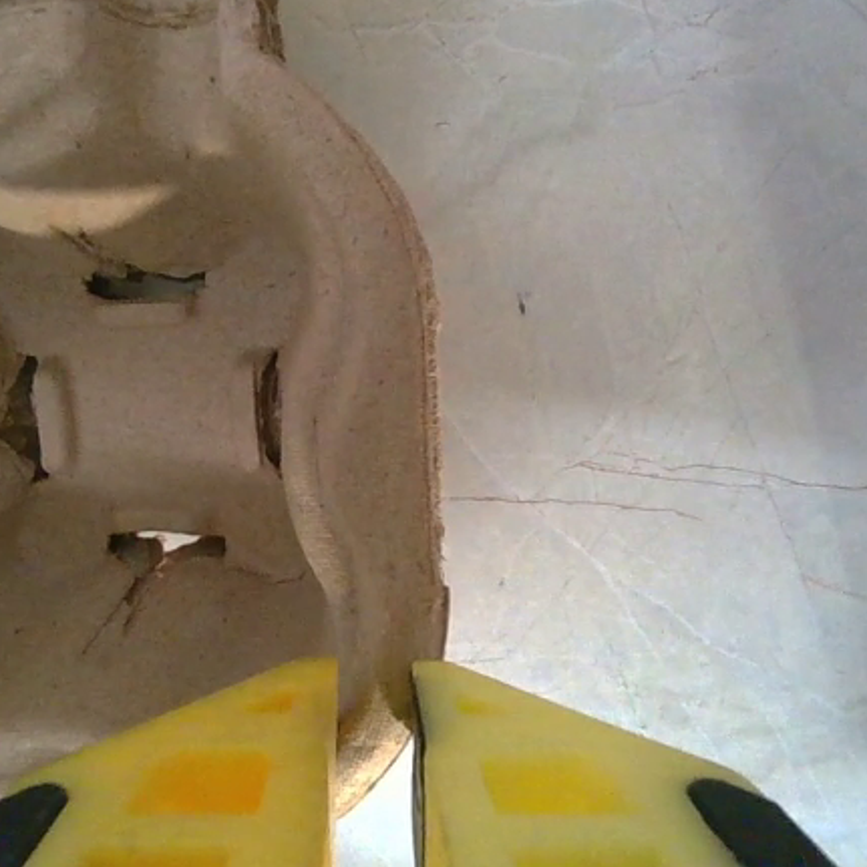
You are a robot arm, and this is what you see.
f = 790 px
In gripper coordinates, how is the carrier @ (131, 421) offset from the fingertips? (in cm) left 4.1 cm, up 1.0 cm, forward 5.2 cm
